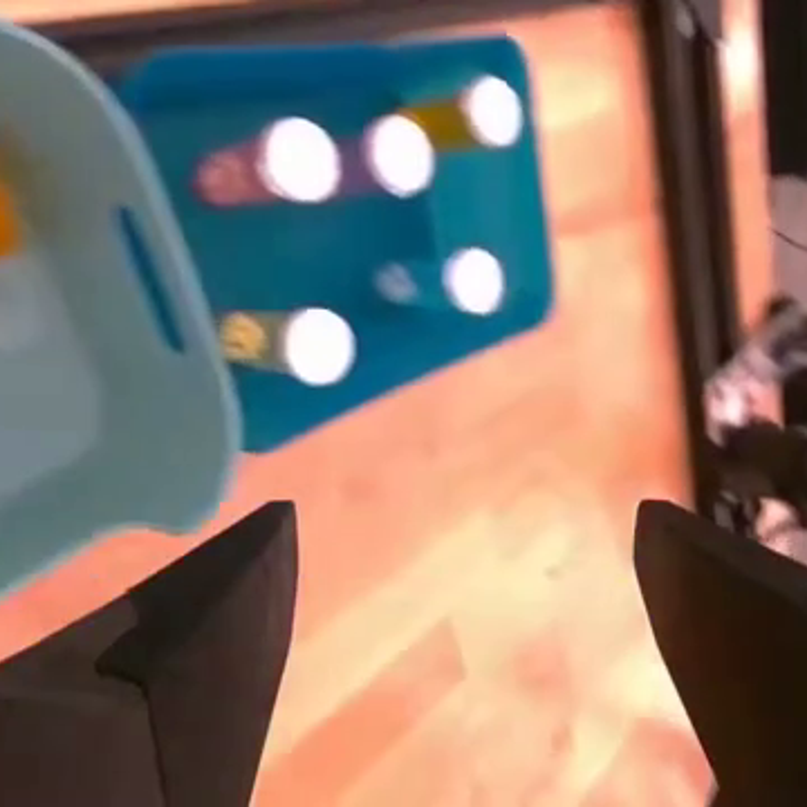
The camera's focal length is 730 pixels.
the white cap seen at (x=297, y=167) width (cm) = 3
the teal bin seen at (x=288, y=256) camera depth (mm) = 316
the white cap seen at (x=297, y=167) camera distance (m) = 0.24
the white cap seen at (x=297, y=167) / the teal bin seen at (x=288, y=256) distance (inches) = 3
